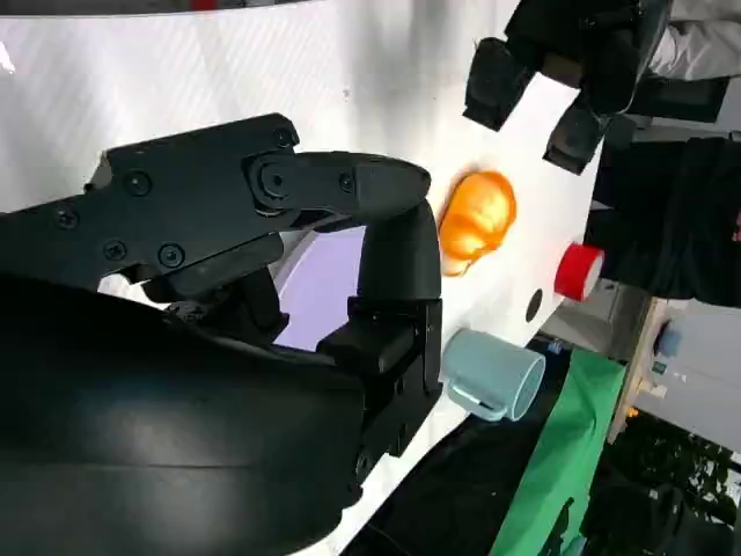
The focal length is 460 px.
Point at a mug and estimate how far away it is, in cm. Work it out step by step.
Pixel: (492, 377)
Edges: (474, 414), (502, 340)
Apparent size = √((502 - 474)² + (414 - 340)²) = 79 px
Real size ≈ 9.0 cm
Distance from the camera = focal length × real size / apparent size = 460 × 9.0 / 79 = 52.4 cm
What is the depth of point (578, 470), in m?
1.08
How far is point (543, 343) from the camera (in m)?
1.20
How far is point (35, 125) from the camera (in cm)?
17.0
